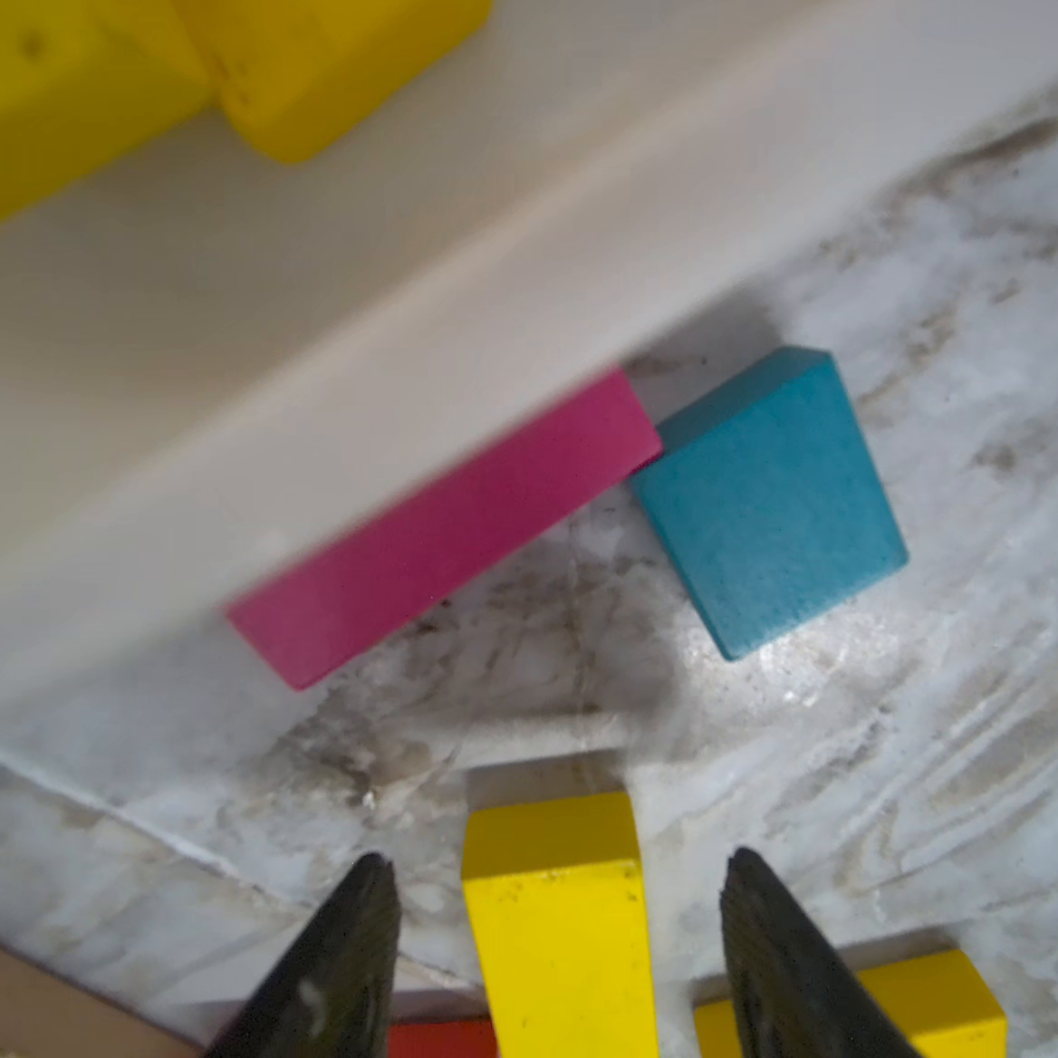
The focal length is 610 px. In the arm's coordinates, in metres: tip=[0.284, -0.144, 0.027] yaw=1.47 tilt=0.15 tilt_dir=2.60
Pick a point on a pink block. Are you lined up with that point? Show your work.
Pink block: at (382, 572)
Where the gripper would land: (562, 872)
Offset right in the picture ≈ -0.022 m
Offset up in the picture ≈ 0.050 m
Picture right, in the arm's axes = (cos(yaw), sin(yaw)) = (cos(1.47), sin(1.47)) = (0.101, 0.995)
Picture up, in the arm's axes = (-sin(yaw), cos(yaw)) = (-0.995, 0.101)
Move = offset right × picture right + offset up × picture up = -0.022 × (0.101, 0.995) + 0.050 × (-0.995, 0.101) = (-0.052, -0.017) m
Target = tip + move = (0.284, -0.144) + (-0.052, -0.017) = (0.232, -0.161) m
Distance to move = √((-0.052)² + (-0.017)²) = 0.055 m
Lined up (within 0.02 m)? 0.055 ≥ 0.02, so no
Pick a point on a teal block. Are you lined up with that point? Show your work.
Teal block: at (763, 497)
Where the gripper would land: (562, 872)
Offset right in the picture ≈ 0.026 m
Offset up in the picture ≈ 0.058 m
Picture right, in the arm's axes = (cos(yaw), sin(yaw)) = (cos(1.47), sin(1.47)) = (0.101, 0.995)
Picture up, in the arm's axes = (-sin(yaw), cos(yaw)) = (-0.995, 0.101)
Move = offset right × picture right + offset up × picture up = 0.026 × (0.101, 0.995) + 0.058 × (-0.995, 0.101) = (-0.055, 0.032) m
Target = tip + move = (0.284, -0.144) + (-0.055, 0.032) = (0.229, -0.112) m
Distance to move = √((-0.055)² + 0.032²) = 0.064 m
Lined up (within 0.02 m)? 0.064 ≥ 0.02, so no
